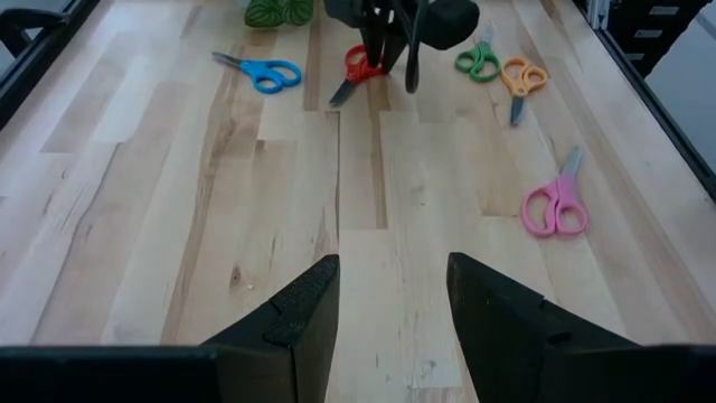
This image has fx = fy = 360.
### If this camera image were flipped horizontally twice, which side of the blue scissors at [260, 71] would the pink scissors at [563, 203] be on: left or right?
right

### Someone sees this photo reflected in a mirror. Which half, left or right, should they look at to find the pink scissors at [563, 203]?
left

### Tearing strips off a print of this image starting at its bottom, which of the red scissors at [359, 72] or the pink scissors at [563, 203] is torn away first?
the pink scissors

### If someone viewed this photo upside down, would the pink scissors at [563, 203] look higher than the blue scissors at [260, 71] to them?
yes

